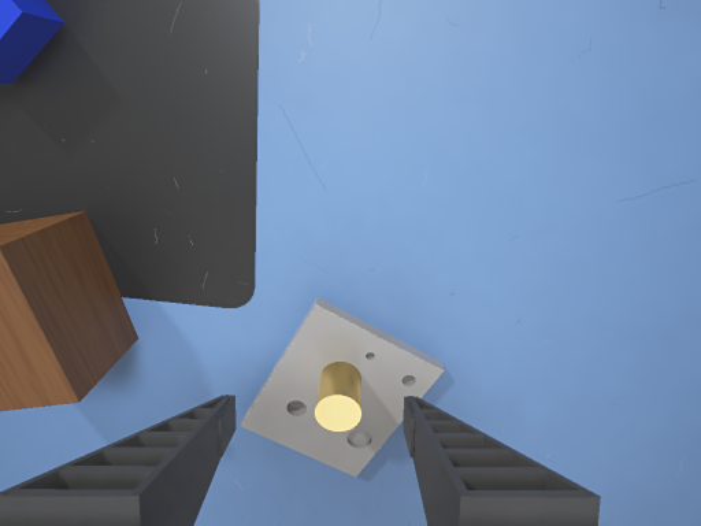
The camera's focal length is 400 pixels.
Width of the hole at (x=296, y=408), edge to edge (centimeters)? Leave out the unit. 1.3
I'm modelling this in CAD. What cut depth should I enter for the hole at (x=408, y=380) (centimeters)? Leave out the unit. 0.5
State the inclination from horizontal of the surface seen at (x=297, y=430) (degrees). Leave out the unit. 0
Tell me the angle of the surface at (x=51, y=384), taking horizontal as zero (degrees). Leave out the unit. 0
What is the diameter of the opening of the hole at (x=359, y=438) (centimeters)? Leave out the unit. 1.7
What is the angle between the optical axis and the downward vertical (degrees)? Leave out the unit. 22
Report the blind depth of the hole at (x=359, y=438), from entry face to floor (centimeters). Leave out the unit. 0.4
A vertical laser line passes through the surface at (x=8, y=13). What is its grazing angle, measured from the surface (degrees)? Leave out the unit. 89
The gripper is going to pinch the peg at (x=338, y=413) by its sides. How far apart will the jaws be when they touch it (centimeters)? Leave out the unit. 2.7
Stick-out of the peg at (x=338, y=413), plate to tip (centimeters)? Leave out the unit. 3.1
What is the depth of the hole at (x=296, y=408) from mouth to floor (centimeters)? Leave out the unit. 0.7
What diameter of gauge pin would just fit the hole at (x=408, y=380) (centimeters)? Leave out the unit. 0.9
